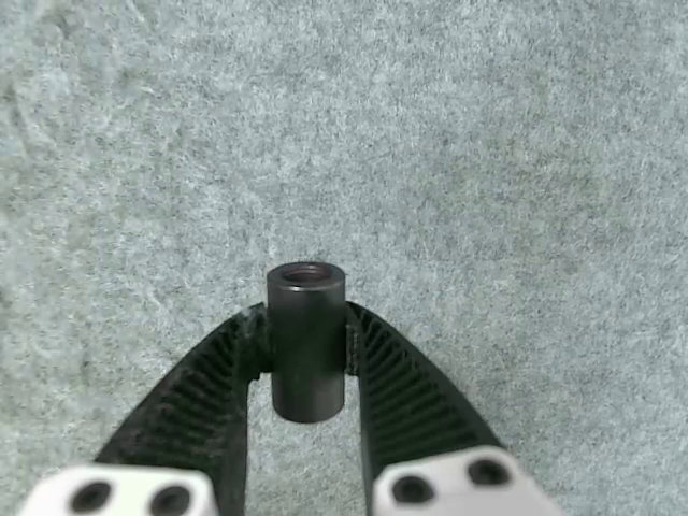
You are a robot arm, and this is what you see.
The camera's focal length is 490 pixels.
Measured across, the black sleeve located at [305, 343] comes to 21 millimeters.
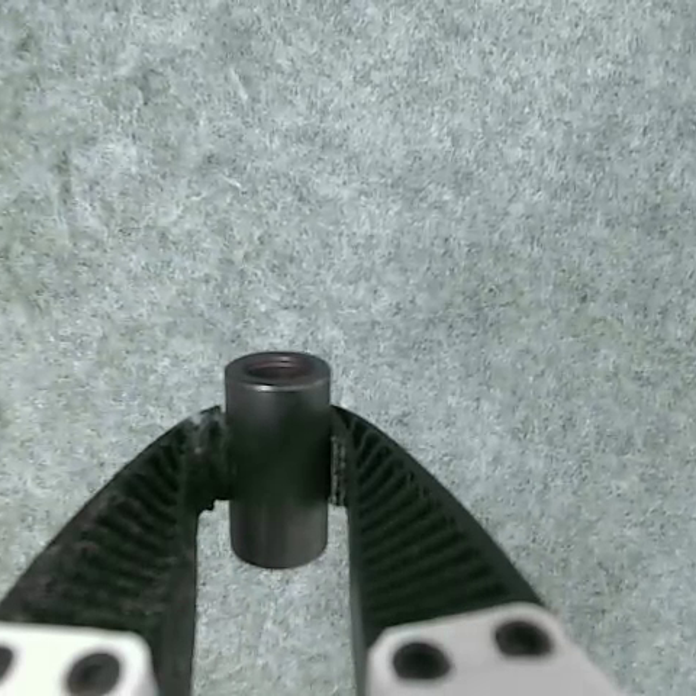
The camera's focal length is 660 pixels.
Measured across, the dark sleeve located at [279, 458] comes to 19 millimeters.
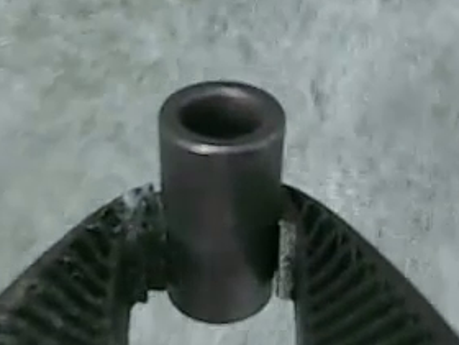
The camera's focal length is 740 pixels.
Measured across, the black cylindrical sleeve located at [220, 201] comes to 20 millimeters.
